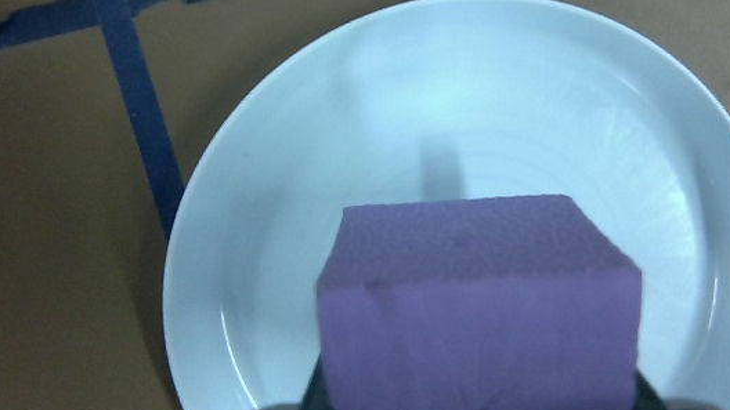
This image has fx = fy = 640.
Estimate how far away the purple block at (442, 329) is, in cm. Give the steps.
True size ~ 5.8 cm
Edges: (320, 329), (636, 329)
Size in pixels = 636 - 320 = 316 px
Depth = focal length * true size / size in pixels = 640 * 5.8 / 316 = 11.7 cm
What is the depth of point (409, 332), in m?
0.116
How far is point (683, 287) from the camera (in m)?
0.225
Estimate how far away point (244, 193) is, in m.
0.209
